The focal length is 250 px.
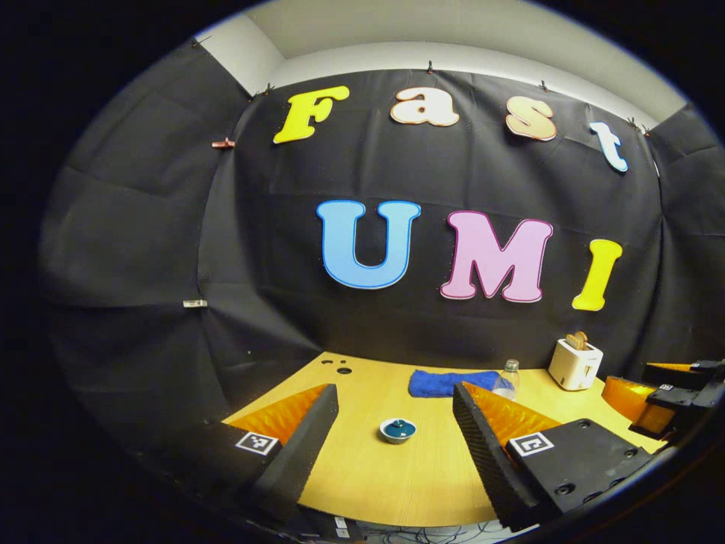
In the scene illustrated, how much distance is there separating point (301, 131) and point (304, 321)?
0.85 m

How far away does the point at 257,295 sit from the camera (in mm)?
903

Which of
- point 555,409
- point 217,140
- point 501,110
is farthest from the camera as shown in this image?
point 217,140

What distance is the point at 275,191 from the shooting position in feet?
2.69

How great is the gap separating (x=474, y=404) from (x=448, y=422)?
1.774 feet

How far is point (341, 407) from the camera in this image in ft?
1.86

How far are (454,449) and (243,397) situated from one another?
0.85m

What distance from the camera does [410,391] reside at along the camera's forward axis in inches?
25.21

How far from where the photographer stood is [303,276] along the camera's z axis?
0.85 metres

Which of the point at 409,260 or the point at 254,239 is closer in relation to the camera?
the point at 409,260

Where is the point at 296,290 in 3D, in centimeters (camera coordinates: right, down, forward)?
(-24.7, 7.7, 86.5)

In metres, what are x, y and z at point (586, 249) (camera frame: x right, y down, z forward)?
(0.720, -0.088, 0.520)

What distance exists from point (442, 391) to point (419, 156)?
837mm

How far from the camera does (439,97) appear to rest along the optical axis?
60.7 centimetres

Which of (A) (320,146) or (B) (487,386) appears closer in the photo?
(B) (487,386)

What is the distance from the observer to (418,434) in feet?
1.44

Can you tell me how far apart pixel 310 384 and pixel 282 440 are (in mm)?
698

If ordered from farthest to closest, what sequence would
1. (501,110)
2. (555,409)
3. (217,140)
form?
(217,140) > (501,110) > (555,409)

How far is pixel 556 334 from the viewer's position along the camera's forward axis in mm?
611

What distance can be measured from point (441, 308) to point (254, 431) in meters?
0.72

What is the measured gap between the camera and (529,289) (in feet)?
2.05

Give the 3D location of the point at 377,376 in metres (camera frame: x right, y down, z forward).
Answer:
(0.043, 0.412, 0.758)

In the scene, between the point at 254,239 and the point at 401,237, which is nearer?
the point at 401,237
